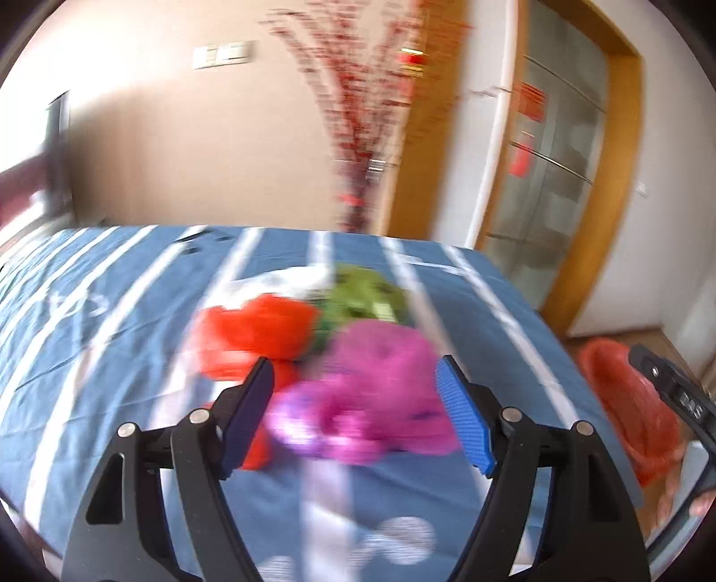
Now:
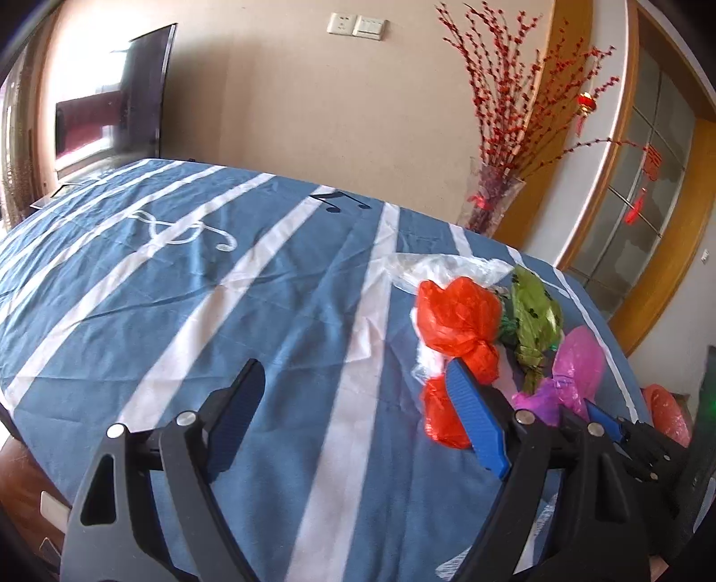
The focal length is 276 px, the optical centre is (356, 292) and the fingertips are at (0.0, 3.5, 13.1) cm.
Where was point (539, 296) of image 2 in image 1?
[367, 290]
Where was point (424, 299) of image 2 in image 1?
[210, 327]
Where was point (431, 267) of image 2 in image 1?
[254, 289]
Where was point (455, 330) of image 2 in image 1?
[240, 352]
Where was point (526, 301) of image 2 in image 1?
[349, 301]
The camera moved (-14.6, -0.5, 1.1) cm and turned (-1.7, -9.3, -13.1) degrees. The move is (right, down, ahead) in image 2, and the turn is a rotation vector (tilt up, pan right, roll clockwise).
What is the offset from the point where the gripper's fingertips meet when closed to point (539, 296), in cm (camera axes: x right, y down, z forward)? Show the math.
Same point in image 1: (367, 290)
Lens distortion: too large to triangulate
Estimated depth ≈ 25.9 cm
Right of the camera ≈ 20.6 cm
Down from the camera ≈ 0.4 cm
Offset = (right, down, depth) - fingertips = (20.6, 0.4, 25.9) - (0.0, 3.5, 13.1) = (20.6, -3.1, 12.8) cm
Between the fingers? no
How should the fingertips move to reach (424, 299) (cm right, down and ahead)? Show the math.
Same point in image 1: (210, 327)
Lens distortion: too large to triangulate
Estimated depth ≈ 20.6 cm
Right of the camera = (x - centre x) * depth / focal length = (424 - 356) * 20.6 / 276 = 5.1 cm
Down from the camera = (y - centre y) * depth / focal length = (299 - 292) * 20.6 / 276 = 0.5 cm
Offset = (right, down, depth) - fingertips = (5.1, 0.5, 20.6) - (0.0, 3.5, 13.1) = (5.1, -3.0, 7.5) cm
Between the fingers? no
